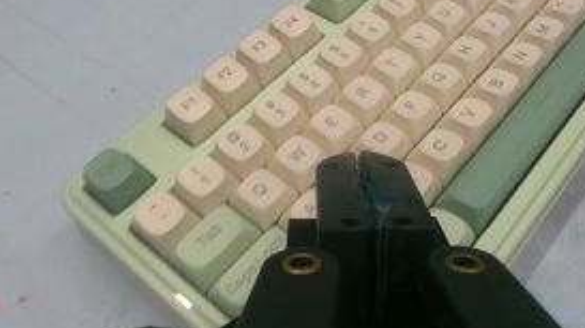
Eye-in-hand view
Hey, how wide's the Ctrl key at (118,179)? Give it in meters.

0.019 m

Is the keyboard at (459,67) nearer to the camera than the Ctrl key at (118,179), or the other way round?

the Ctrl key

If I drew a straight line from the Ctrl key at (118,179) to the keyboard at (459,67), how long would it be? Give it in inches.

5.3 in

